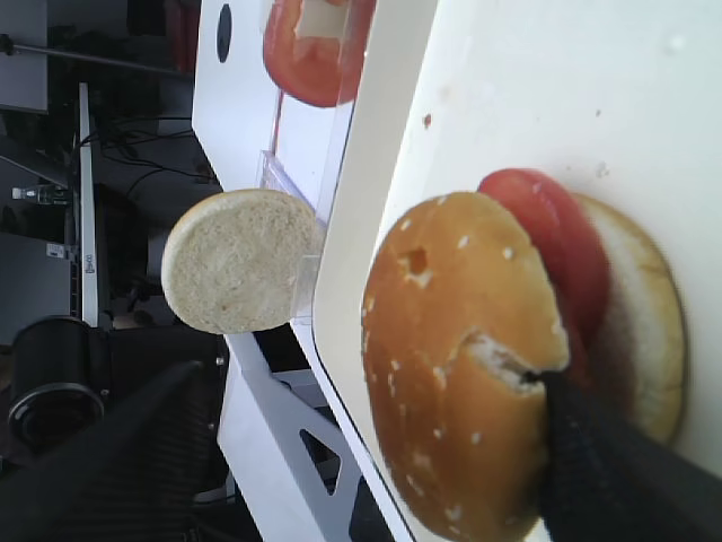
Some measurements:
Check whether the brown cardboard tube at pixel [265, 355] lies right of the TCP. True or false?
not in view

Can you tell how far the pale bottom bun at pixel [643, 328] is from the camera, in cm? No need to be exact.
13

